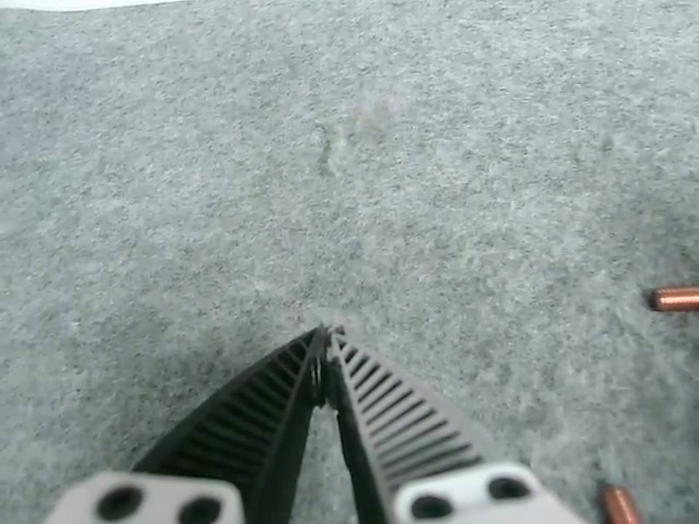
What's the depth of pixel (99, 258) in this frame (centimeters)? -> 26.0 cm
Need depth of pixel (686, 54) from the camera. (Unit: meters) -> 0.287 m
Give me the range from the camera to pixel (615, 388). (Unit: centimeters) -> 17.9 cm
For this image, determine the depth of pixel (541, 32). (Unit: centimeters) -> 32.1 cm
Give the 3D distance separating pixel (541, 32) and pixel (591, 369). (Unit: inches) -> 9.3 in
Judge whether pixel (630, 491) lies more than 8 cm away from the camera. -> yes
